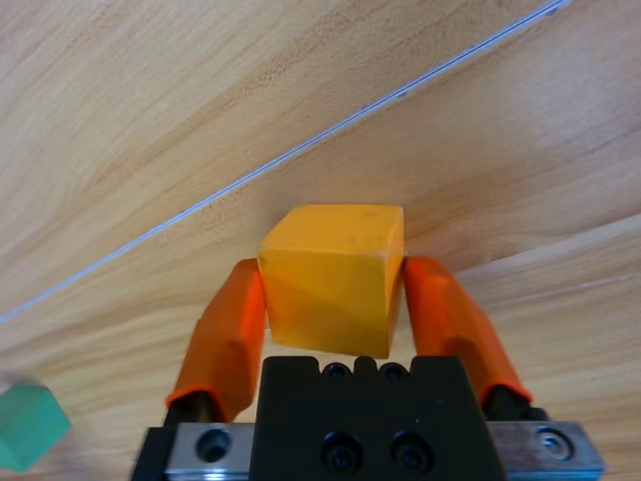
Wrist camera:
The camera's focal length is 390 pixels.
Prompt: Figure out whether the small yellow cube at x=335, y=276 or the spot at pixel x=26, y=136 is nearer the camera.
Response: small yellow cube at x=335, y=276

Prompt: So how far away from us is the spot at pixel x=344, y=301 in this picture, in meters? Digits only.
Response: 0.119

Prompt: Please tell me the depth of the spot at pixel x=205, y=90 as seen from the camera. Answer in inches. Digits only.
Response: 5.5

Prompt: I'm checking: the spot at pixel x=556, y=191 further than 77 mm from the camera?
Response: Yes

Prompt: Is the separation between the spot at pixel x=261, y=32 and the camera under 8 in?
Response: Yes

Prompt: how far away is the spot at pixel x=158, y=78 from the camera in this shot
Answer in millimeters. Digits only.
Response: 144

